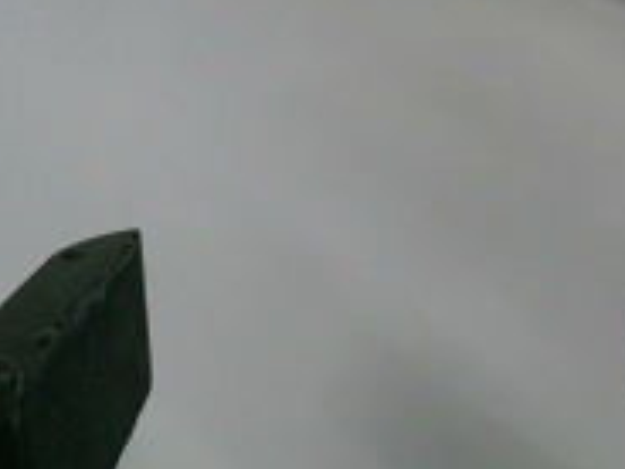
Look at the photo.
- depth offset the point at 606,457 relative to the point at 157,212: -3 centimeters
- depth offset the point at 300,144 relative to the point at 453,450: 4 centimeters
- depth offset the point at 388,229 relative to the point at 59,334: 10 centimeters
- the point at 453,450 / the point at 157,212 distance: 8 centimeters
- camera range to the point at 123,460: 14 centimeters
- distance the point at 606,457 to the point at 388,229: 7 centimeters
